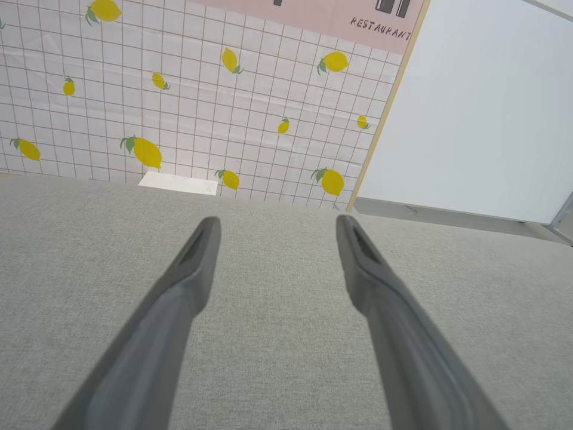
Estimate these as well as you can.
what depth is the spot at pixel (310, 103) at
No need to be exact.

About 33 inches.

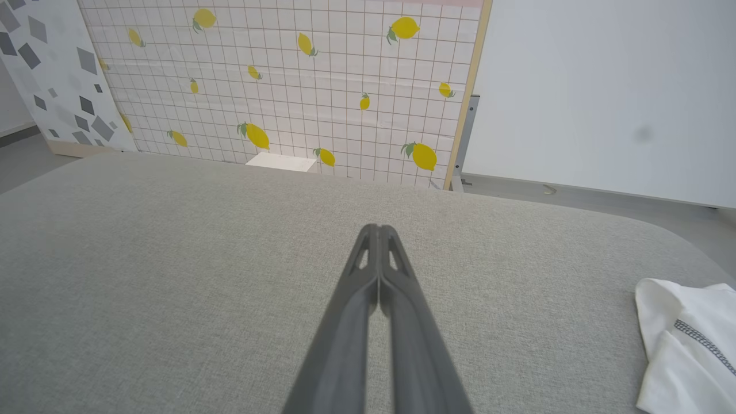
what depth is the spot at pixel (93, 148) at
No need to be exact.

About 48 inches.

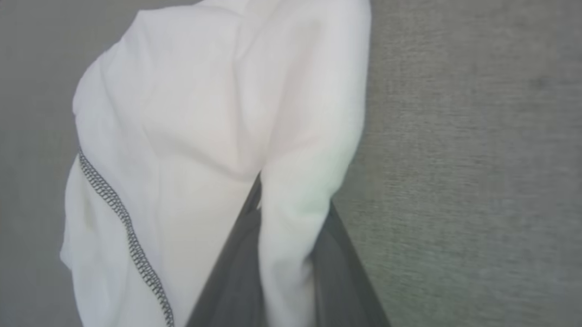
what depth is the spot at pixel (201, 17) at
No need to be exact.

About 5 inches.

